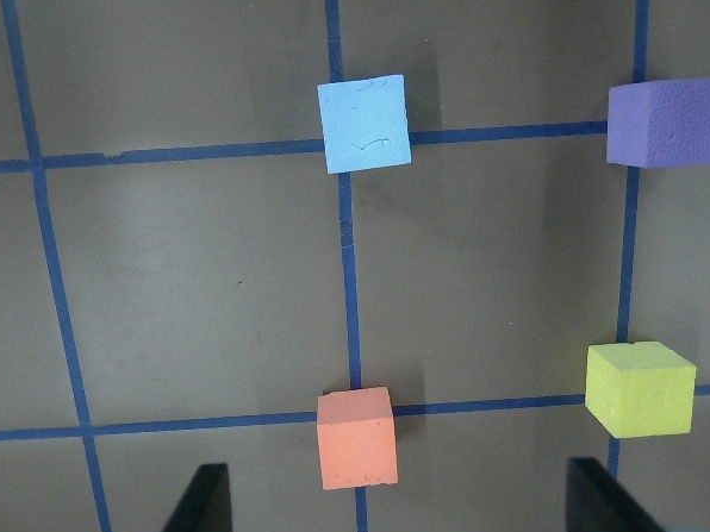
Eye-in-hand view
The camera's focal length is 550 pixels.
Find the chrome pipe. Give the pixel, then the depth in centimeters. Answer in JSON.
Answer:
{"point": null, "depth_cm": null}
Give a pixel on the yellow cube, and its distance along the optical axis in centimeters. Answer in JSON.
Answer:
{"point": [640, 389], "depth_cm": 43.0}
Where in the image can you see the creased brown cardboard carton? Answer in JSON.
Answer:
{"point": null}
